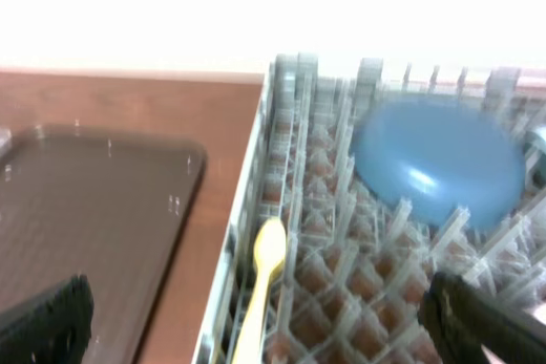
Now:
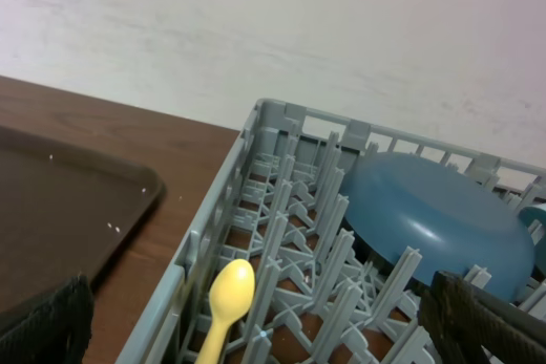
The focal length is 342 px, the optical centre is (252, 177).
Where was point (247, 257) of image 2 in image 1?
[279, 211]
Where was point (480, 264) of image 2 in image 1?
[464, 205]
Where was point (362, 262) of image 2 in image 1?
[375, 199]
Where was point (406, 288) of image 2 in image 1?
[408, 221]
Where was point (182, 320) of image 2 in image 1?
[237, 275]
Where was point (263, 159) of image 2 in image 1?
[285, 107]
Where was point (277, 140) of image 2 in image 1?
[296, 82]
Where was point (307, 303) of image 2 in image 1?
[328, 243]
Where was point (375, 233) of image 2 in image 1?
[381, 183]
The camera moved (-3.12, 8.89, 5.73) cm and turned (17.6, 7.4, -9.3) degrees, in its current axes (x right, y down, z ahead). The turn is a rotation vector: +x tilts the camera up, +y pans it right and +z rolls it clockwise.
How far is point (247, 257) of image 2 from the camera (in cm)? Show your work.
Same point in image 1: (279, 211)
Lens distortion: small
Corrected for the turn = (279, 211) rotated by (-17.6, -7.4, 9.3) degrees = (220, 324)
Shift in y = 324 - 257 = 67 px
Pixels from centre = 324 - 177 = 147 px
Depth = (focal length * move down - pixels from centre * move ahead) / shift = (342 * 8.89 - 147 * 5.73) / 67 = (3040.38 - 842.31) / 67 = 2198.07 / 67 = 32.8 cm
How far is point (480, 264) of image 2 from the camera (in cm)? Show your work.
Same point in image 1: (464, 205)
Lens distortion: small
Corrected for the turn = (464, 205) rotated by (-17.6, -7.4, 9.3) degrees = (407, 343)
Shift in y = 343 - 264 = 79 px
Pixels from centre = 343 - 177 = 166 px
Depth = (focal length * move down - pixels from centre * move ahead) / shift = (342 * 8.89 - 166 * 5.73) / 79 = (3040.38 - 951.18) / 79 = 2089.2 / 79 = 26.4 cm
